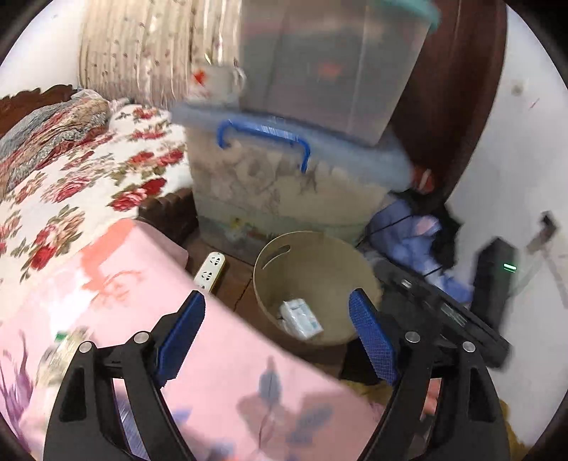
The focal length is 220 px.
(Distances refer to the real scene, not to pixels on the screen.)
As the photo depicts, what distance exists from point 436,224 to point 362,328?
28.81 inches

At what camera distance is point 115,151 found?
0.690 metres

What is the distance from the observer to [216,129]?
308mm

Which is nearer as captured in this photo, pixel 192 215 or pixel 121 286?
pixel 121 286

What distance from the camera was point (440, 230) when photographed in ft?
2.047

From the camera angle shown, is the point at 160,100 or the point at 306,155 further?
the point at 160,100

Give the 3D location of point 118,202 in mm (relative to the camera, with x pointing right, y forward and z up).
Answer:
(-432, 465, 98)

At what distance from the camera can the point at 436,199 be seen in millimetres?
691

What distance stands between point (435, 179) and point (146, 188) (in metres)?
1.349

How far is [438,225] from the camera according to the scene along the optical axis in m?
0.624

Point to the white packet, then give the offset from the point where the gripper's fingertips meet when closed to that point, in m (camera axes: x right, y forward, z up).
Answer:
[300,317], offset (0.047, 0.309, -0.133)

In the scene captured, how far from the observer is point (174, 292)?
0.269 meters

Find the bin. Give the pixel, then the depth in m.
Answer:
(312,284), 0.472 m

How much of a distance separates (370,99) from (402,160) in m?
0.123

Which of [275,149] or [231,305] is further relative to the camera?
[231,305]

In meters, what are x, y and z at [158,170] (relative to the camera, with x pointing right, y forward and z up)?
(-0.383, 0.594, 0.217)

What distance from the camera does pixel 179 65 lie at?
2.661 feet

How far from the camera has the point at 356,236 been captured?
1.422 feet

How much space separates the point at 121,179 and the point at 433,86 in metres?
1.424
